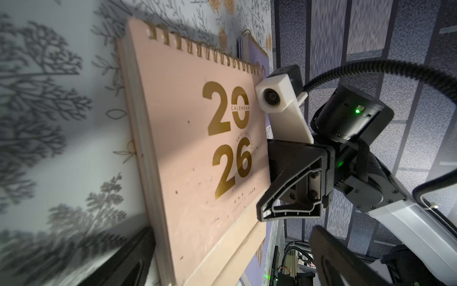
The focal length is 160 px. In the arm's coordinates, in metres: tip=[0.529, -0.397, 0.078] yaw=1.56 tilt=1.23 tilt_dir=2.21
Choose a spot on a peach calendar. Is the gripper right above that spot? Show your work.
Peach calendar: pixel (188, 222)
Spot straight below the gripper: (198, 226)
Error right in the picture ≈ -0.008 m
Error up in the picture ≈ 0.005 m
Picture right, in the arm's axes = (cos(yaw), sin(yaw)) = (cos(1.56), sin(1.56)) = (0.011, 1.000)
Picture up, in the arm's axes = (-sin(yaw), cos(yaw)) = (-1.000, 0.011)
Move = error right × picture right + error up × picture up = -0.008 × (0.011, 1.000) + 0.005 × (-1.000, 0.011) = (-0.005, -0.008) m
Target = tip + move = (0.529, -0.397) + (-0.005, -0.008) = (0.524, -0.405) m
Length of the move = √((-0.005)² + (-0.008)²) = 0.009 m
Lined up (within 0.02 m)? 0.009 < 0.02, so yes
